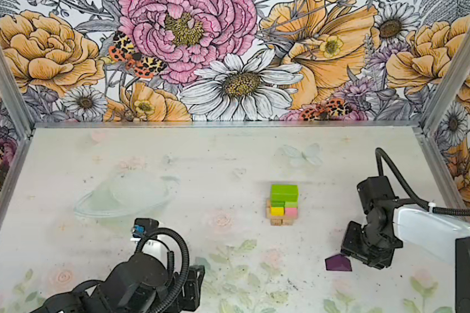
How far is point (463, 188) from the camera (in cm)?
112.5
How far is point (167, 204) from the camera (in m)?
1.066
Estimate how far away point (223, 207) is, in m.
1.054
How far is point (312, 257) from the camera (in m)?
0.975
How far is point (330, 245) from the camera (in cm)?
99.0
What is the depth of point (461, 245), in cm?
51.0
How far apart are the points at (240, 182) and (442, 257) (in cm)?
58.3
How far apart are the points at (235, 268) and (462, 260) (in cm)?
52.1
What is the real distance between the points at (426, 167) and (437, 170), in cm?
3.8
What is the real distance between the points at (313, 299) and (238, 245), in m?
0.203
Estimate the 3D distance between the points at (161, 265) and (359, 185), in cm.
46.5
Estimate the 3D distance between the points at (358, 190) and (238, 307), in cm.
35.0
